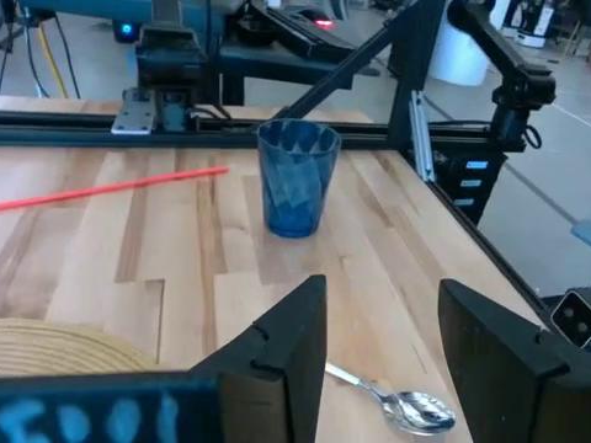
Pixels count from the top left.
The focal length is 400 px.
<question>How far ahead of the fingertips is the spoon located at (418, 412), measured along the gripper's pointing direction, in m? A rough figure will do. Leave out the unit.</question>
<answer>0.14</answer>
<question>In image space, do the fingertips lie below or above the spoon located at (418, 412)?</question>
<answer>above</answer>
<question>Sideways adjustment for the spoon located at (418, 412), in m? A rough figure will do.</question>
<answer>0.04 right</answer>
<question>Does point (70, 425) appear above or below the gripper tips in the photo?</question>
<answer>below</answer>
